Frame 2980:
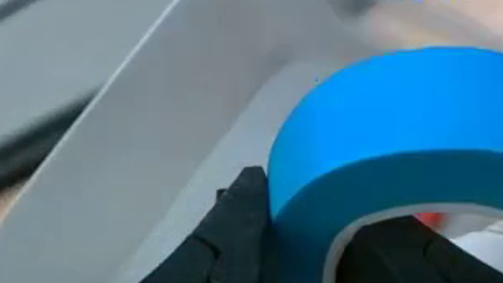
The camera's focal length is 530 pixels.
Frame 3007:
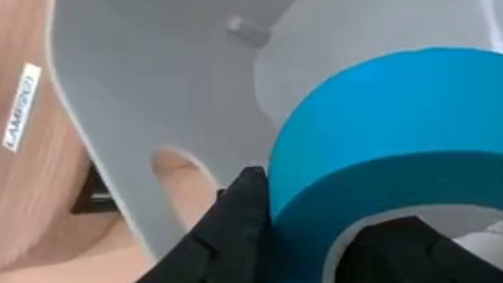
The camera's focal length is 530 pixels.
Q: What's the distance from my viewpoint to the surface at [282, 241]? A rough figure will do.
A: It's 84 millimeters away.
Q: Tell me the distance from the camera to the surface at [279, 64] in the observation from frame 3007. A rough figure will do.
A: It's 165 millimeters away.
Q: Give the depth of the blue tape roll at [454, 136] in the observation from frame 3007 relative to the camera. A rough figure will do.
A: The blue tape roll at [454, 136] in the observation from frame 3007 sits about 69 millimeters away.
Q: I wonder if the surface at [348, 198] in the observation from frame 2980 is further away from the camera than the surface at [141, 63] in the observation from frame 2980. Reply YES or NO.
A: NO.
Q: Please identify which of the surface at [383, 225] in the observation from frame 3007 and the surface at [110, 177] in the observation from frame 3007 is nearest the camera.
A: The surface at [383, 225] in the observation from frame 3007, by the look of it.
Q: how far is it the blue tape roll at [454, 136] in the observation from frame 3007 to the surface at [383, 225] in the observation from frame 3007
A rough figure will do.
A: ~19 millimeters
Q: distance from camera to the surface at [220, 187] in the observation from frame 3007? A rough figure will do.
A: I'd say 129 millimeters.
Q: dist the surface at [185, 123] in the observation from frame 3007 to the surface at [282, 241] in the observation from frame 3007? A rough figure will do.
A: Roughly 55 millimeters.
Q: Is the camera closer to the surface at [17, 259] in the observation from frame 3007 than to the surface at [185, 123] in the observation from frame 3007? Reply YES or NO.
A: NO.
